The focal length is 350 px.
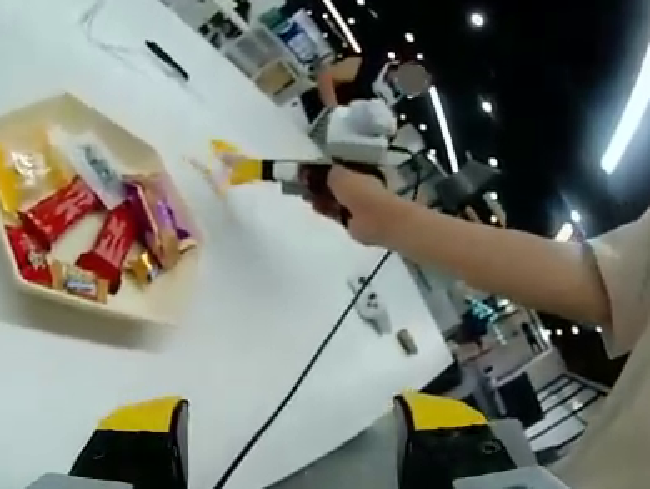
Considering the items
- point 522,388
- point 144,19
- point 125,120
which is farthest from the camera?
point 522,388

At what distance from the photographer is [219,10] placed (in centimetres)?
244.2

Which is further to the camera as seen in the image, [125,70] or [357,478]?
[125,70]

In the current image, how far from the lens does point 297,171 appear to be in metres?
0.385

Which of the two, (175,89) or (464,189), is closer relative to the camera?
(175,89)

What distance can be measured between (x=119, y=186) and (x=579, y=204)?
15.156 ft

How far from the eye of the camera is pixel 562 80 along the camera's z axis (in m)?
2.599

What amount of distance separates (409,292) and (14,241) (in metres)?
1.513

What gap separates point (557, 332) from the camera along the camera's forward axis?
505.0cm

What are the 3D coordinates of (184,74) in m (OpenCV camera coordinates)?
(-0.259, -0.322, 0.573)

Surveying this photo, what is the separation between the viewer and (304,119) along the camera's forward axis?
1679 millimetres

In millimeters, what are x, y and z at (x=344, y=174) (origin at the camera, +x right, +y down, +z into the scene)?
(21, -75, 375)

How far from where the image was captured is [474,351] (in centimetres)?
509.0

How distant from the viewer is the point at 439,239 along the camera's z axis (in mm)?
349

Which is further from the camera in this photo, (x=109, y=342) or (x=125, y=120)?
(x=125, y=120)

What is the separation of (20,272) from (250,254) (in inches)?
12.62

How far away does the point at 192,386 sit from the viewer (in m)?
0.242

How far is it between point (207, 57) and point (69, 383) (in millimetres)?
977

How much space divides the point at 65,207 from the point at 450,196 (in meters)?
2.301

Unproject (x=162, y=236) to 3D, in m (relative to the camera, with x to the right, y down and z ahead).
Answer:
(-0.129, -0.006, 0.260)

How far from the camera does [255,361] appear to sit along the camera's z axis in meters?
0.333

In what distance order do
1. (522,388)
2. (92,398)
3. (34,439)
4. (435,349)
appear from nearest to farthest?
(34,439) < (92,398) < (435,349) < (522,388)

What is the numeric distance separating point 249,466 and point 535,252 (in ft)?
1.121
